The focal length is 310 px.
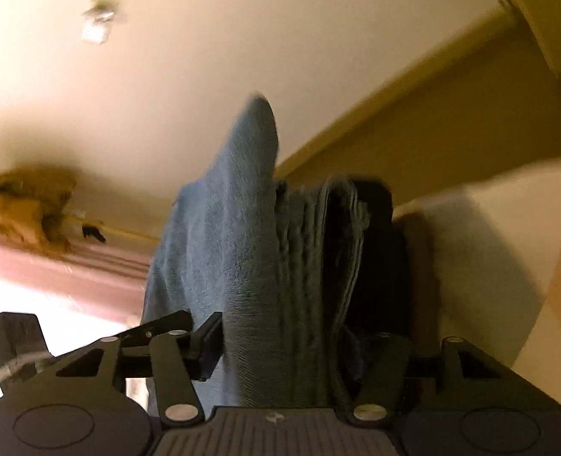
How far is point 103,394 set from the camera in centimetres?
5.5

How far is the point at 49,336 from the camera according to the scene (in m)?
1.358

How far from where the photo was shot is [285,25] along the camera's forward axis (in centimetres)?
81.2

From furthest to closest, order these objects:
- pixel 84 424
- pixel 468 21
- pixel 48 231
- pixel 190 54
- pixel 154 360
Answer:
pixel 48 231
pixel 190 54
pixel 468 21
pixel 154 360
pixel 84 424

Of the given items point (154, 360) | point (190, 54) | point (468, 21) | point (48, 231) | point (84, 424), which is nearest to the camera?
point (84, 424)

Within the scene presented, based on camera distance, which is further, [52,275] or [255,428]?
[52,275]

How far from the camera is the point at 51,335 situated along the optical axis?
53.79 inches

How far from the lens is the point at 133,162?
1410 millimetres

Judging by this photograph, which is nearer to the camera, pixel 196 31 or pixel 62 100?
pixel 196 31

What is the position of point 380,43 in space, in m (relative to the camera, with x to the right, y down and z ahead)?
(0.314, -0.583, 0.841)

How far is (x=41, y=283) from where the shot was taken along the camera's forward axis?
55.14 inches

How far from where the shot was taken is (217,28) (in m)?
0.818

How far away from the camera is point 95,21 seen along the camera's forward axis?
72.5 centimetres

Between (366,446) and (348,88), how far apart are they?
1133 mm

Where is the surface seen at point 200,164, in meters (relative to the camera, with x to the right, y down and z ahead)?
(-0.378, -0.300, 1.443)

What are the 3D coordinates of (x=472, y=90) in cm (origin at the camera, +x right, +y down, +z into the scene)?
(57.4, -41.9, 75.5)

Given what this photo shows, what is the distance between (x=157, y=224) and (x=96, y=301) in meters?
0.628

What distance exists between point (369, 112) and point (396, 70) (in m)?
0.207

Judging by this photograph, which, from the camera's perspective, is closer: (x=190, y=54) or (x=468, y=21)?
(x=468, y=21)

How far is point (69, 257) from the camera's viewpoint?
1.507m

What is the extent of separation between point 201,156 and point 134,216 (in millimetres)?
761

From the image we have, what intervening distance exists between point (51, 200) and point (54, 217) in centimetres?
10.6

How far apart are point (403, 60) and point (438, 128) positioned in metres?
0.263
